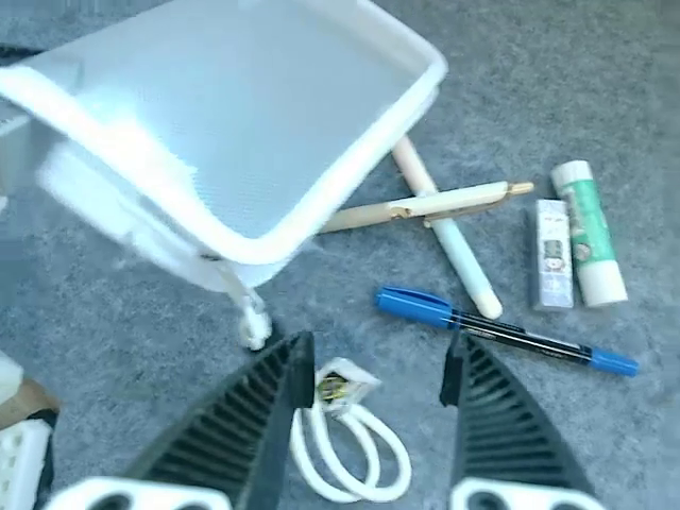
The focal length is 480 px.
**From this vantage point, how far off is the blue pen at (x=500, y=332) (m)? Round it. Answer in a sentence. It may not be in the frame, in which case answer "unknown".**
The blue pen at (x=500, y=332) is at a depth of 0.25 meters.

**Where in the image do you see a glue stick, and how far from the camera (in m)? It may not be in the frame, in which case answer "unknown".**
(x=584, y=231), 0.26 meters

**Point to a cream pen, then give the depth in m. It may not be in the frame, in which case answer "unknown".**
(x=426, y=205), 0.26 meters

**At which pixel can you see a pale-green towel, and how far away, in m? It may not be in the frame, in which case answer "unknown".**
unknown

